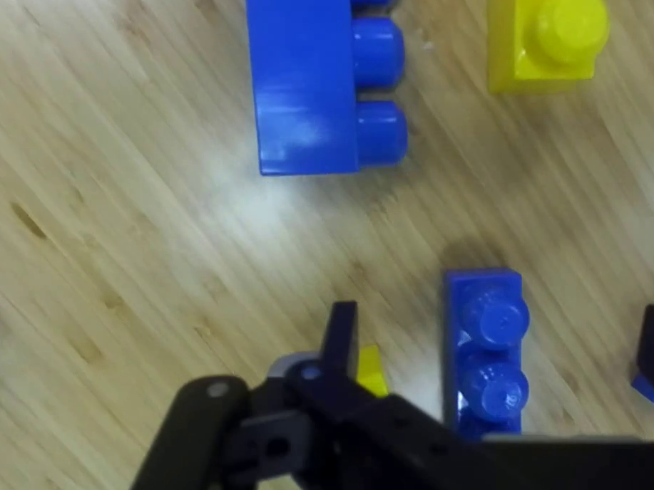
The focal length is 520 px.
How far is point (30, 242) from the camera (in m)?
0.218
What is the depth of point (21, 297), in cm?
22.1
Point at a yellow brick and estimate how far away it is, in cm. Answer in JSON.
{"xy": [545, 33], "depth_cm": 17.8}
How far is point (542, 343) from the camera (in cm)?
25.1
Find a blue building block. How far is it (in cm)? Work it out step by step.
Pixel: (327, 52)
Edges: (253, 88), (396, 82)
Size in the image = √((396 - 253)² + (88 - 82)²) = 143 px
Actual size ≈ 5.4 cm
Depth = focal length × actual size / size in the image = 520 × 5.4 / 143 = 19.6 cm
